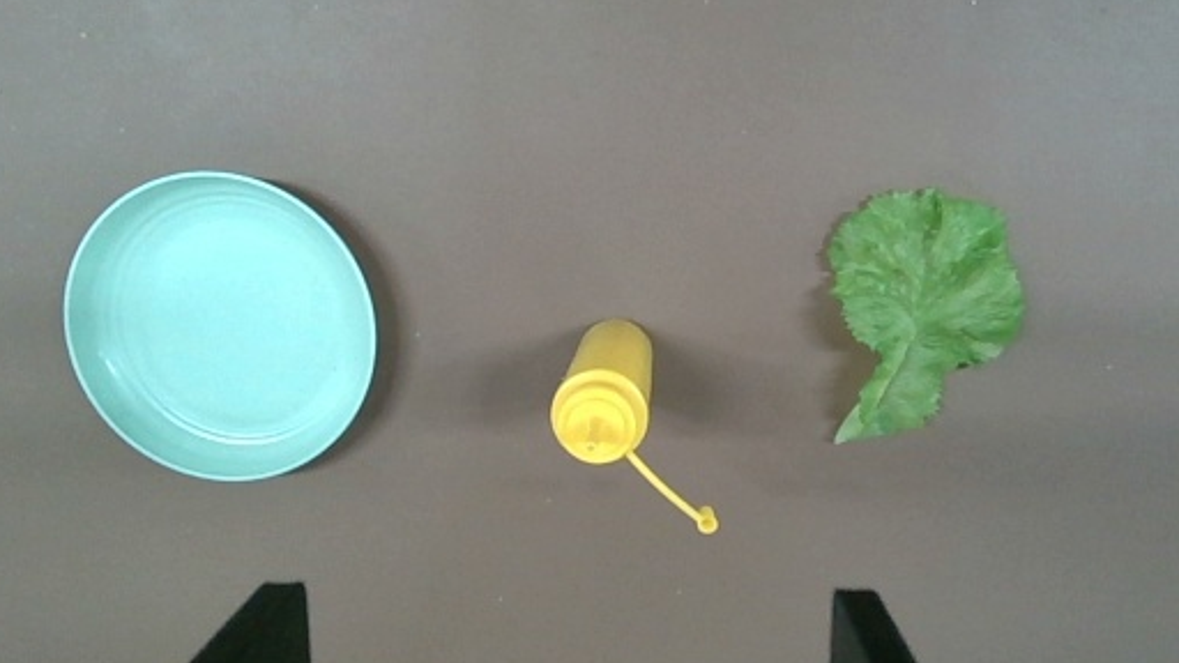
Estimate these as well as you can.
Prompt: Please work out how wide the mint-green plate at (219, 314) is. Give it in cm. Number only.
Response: 19.6

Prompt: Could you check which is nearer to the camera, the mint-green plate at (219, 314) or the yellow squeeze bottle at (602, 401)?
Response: yellow squeeze bottle

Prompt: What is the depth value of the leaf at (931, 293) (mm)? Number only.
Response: 548

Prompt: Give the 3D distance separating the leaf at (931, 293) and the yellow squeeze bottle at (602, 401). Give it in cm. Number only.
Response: 23.8

